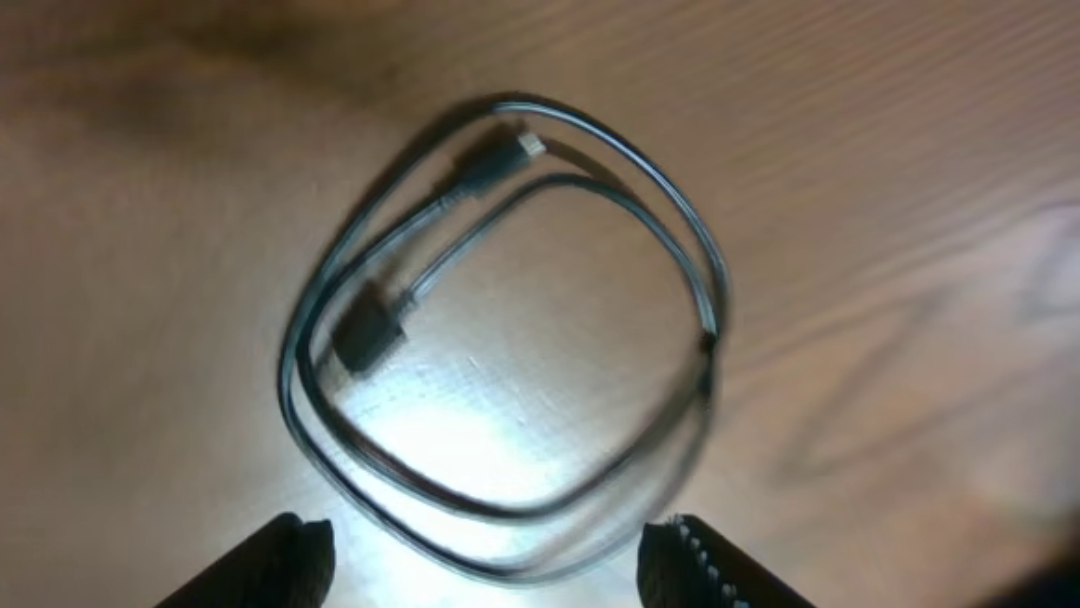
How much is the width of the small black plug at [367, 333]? 0.9 inches
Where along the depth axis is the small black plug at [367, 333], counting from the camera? 7.9 inches
